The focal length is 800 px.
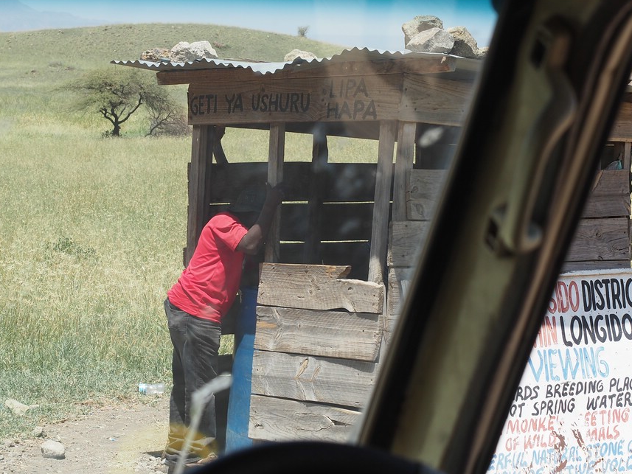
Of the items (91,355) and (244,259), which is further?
(91,355)

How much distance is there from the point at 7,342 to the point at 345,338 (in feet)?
14.8

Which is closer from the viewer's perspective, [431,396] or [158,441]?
[431,396]

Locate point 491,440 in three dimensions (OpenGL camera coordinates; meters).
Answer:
(0.25, -0.29, -1.13)

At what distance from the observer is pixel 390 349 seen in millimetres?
1153

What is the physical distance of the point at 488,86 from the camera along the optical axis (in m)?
1.06

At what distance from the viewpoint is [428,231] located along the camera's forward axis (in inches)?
44.7

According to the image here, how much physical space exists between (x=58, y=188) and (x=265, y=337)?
1686cm

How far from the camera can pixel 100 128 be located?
1241 inches

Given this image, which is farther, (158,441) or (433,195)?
(158,441)

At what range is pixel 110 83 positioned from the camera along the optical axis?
34551mm

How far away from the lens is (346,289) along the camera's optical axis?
460cm

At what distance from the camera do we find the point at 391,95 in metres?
4.51

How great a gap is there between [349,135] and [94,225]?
34.9ft

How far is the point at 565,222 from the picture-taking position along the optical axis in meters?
1.07

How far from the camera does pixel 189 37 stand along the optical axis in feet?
139

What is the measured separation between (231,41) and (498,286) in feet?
98.9

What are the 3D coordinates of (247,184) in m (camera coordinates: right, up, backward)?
(-0.49, 0.37, -5.65)

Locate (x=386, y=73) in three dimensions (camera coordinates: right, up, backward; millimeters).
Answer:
(394, 919, -4465)

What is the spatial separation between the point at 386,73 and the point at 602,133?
11.5 ft

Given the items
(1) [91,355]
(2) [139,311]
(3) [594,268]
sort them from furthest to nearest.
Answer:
(2) [139,311] > (1) [91,355] > (3) [594,268]

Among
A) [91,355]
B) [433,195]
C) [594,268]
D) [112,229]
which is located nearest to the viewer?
[433,195]

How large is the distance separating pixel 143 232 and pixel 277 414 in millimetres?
10159
